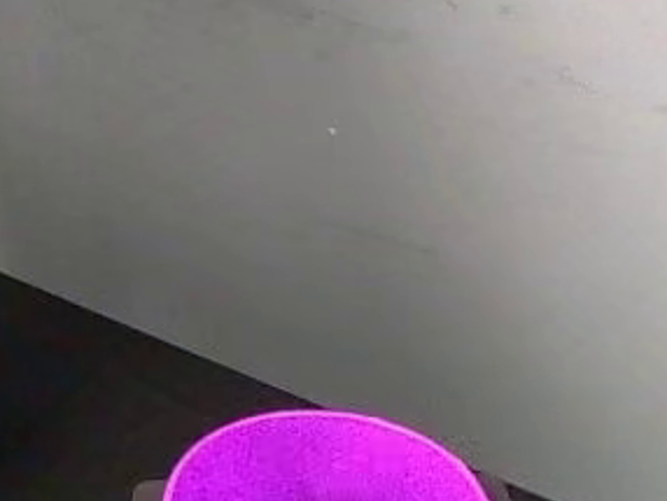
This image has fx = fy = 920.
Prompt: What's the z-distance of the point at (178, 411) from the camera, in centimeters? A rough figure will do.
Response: 53 centimeters

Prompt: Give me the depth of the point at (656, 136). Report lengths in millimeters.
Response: 695 millimeters

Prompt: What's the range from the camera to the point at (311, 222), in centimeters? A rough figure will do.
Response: 86 centimeters

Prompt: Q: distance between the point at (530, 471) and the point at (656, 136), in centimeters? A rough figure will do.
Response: 35 centimeters

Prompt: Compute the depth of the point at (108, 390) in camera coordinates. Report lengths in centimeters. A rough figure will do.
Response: 54 centimeters

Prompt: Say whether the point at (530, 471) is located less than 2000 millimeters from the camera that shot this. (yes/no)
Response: yes

